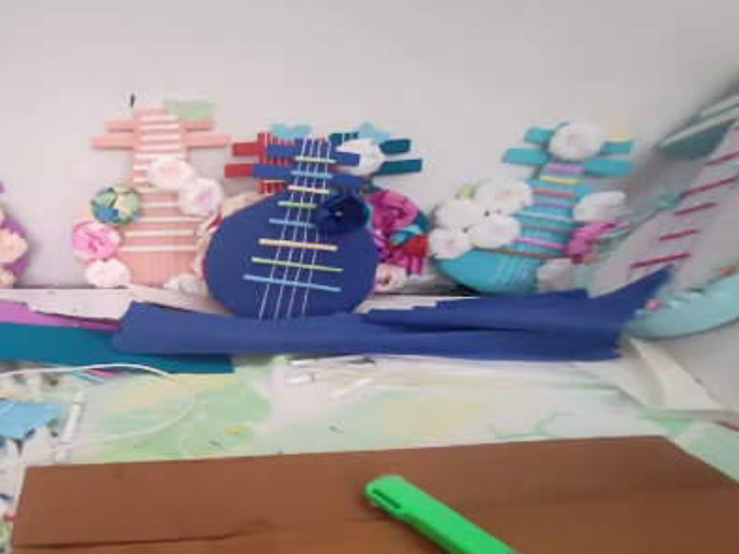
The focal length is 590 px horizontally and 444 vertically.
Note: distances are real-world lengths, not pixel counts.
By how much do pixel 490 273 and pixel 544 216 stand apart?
117mm

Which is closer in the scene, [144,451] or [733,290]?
[144,451]

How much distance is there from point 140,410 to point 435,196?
60.7cm

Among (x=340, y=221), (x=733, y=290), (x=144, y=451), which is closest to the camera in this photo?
(x=144, y=451)

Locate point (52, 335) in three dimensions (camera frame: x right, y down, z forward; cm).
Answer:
(-34.6, 8.2, 59.9)

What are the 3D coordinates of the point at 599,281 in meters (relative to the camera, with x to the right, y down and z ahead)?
(0.245, 0.014, 0.831)

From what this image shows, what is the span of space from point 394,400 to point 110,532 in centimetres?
31.8

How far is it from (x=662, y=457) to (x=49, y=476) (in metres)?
0.47

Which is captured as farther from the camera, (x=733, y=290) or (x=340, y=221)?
(x=340, y=221)

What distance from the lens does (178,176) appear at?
79.6 cm

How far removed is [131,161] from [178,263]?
20.7cm

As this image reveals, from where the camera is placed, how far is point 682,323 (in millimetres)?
696

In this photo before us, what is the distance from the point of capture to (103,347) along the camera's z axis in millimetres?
596

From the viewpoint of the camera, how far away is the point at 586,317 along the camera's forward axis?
0.76 meters

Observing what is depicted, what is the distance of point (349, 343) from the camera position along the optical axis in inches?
26.99

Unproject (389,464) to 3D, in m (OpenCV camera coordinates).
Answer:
(0.016, 0.190, 0.470)

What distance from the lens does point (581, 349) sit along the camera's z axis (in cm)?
70.8

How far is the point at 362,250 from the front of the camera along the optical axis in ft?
2.59

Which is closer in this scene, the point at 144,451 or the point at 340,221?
the point at 144,451

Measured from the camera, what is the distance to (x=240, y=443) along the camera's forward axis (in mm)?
474

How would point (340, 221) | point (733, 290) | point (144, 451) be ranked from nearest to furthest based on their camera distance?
point (144, 451) < point (733, 290) < point (340, 221)

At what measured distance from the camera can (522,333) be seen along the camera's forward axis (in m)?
0.73

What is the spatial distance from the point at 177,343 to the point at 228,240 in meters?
0.19
